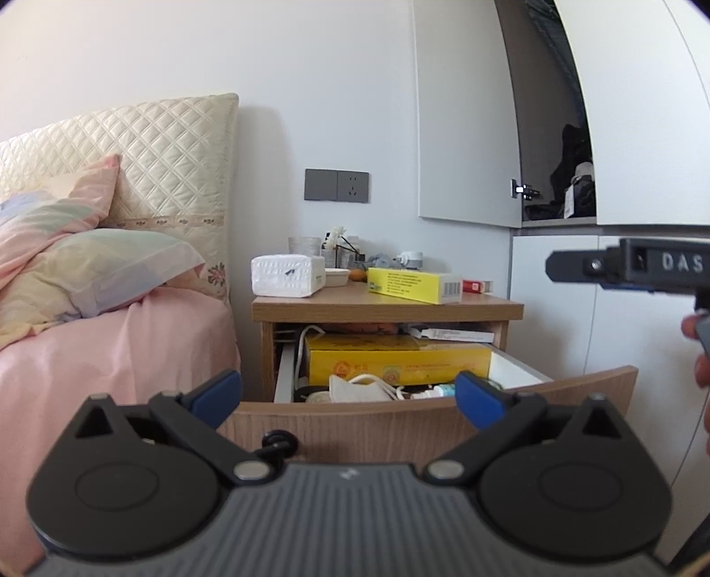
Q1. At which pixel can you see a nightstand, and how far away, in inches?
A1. (385,306), 16.9 inches

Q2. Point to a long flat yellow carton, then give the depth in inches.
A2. (399,358), 16.9 inches

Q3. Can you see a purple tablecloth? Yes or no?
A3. No

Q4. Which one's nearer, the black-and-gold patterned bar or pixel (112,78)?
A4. I don't see a black-and-gold patterned bar.

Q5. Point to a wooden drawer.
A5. (425,419)

